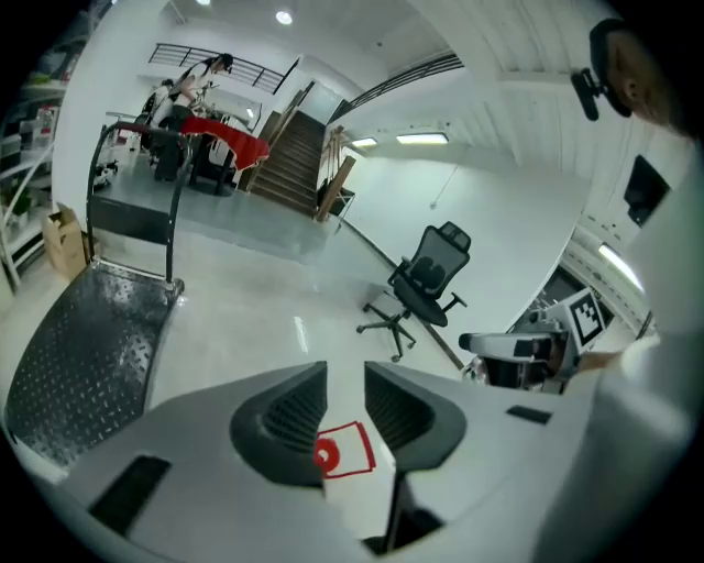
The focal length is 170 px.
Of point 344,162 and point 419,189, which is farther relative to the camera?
point 419,189

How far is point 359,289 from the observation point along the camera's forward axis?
5.323 ft

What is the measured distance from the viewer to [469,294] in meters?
1.80

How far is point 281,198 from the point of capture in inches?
99.62

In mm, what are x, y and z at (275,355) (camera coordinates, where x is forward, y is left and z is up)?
(822, 407, -401)

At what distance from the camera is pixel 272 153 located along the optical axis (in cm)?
270.6

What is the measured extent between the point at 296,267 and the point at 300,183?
8.465 feet

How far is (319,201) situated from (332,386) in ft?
9.97

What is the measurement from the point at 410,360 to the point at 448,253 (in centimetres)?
104.5

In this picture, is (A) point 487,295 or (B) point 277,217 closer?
(A) point 487,295

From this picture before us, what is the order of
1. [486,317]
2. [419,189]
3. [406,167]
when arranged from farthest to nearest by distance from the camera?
1. [406,167]
2. [419,189]
3. [486,317]

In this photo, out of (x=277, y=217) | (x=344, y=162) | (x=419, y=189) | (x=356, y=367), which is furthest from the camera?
(x=419, y=189)

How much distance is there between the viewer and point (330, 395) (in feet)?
2.61

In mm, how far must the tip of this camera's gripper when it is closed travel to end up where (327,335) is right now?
1104

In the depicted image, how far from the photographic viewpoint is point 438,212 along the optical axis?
2.35 metres

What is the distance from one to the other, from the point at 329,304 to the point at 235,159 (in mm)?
1676

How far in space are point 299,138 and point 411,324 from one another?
5060mm

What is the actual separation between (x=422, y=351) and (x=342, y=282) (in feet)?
3.73

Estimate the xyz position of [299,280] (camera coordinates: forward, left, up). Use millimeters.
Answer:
(1307, 405, 13)

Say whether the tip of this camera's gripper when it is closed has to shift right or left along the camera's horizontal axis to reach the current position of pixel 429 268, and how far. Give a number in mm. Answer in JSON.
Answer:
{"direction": "right", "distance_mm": 729}

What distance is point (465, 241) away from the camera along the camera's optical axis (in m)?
1.33

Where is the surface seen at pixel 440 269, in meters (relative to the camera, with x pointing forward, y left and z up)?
(1.428, -0.840, 0.117)

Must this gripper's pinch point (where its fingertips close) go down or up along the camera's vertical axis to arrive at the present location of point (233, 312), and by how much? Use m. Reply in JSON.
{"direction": "down", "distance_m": 0.130}

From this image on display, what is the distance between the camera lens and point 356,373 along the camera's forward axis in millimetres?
1007

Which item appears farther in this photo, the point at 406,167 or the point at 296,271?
the point at 406,167

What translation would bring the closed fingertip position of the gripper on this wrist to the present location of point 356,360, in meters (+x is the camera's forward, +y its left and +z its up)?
(0.992, -0.041, -0.493)

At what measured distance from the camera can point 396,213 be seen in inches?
120.92
